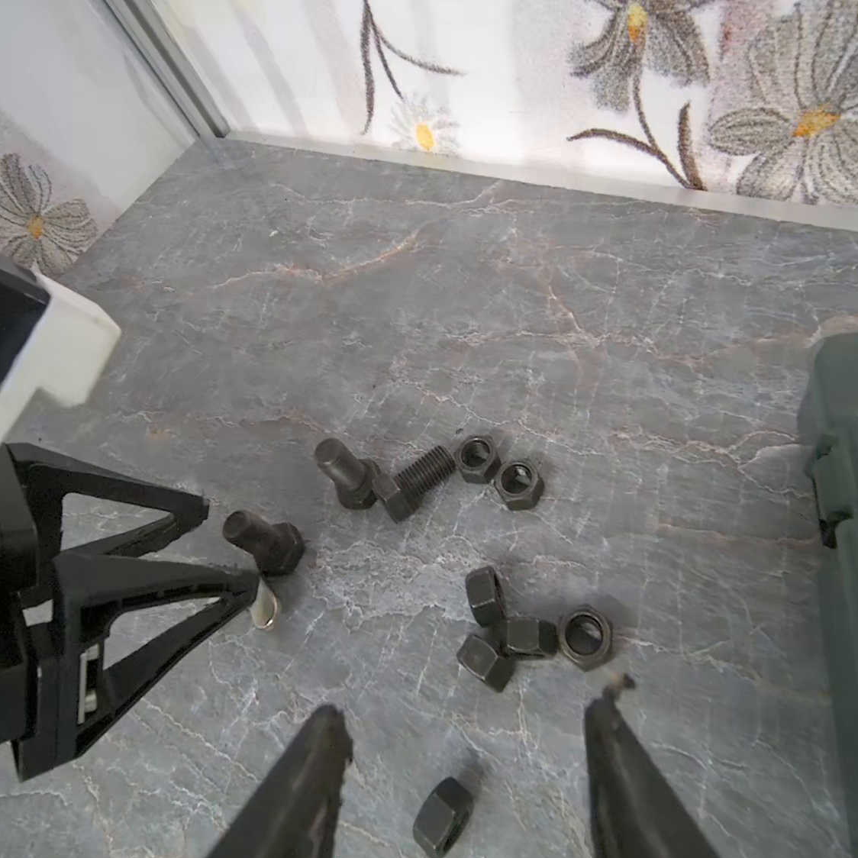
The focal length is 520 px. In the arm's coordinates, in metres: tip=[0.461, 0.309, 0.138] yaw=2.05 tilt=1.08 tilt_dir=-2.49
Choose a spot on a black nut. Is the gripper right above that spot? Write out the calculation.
Black nut: pixel (446, 809)
Where the gripper would land: (555, 770)
Error right in the image ≈ -0.037 m
Error up in the image ≈ -0.011 m
Image right, in the arm's axes = (cos(yaw), sin(yaw)) = (cos(2.05), sin(2.05)) = (-0.461, 0.887)
Image up, in the arm's axes = (-sin(yaw), cos(yaw)) = (-0.887, -0.461)
Move = error right × image right + error up × image up = -0.037 × (-0.461, 0.887) + (-0.011) × (-0.887, -0.461) = (0.027, -0.028) m
Goal = tip + move = (0.461, 0.309) + (0.027, -0.028) = (0.488, 0.281) m
Length of the move = √(0.027² + (-0.028)²) = 0.039 m
Lined up (within 0.02 m)? 0.039 ≥ 0.02, so no
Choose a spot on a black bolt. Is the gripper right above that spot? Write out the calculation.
Black bolt: pixel (401, 488)
Where the gripper would land: (555, 770)
Error right in the image ≈ -0.059 m
Error up in the image ≈ 0.112 m
Image right, in the arm's axes = (cos(yaw), sin(yaw)) = (cos(2.05), sin(2.05)) = (-0.461, 0.887)
Image up, in the arm's axes = (-sin(yaw), cos(yaw)) = (-0.887, -0.461)
Move = error right × image right + error up × image up = -0.059 × (-0.461, 0.887) + 0.112 × (-0.887, -0.461) = (-0.072, -0.104) m
Goal = tip + move = (0.461, 0.309) + (-0.072, -0.104) = (0.389, 0.205) m
Length of the move = √((-0.072)² + (-0.104)²) = 0.126 m
Lined up (within 0.02 m)? 0.126 ≥ 0.02, so no
